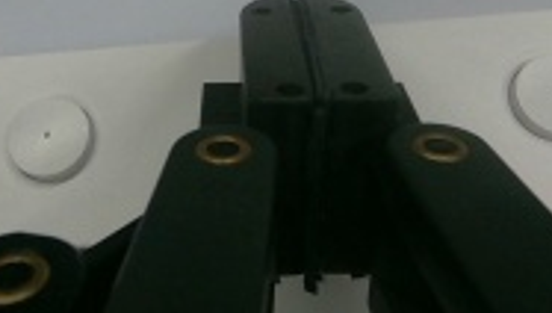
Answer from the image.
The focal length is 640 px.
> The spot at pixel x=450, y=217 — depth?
Approximately 65 mm
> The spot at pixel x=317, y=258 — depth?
Approximately 87 mm
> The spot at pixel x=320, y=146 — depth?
Approximately 81 mm
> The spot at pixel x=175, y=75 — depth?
Approximately 110 mm
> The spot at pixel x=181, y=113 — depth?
Approximately 107 mm
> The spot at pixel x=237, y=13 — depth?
Approximately 150 mm
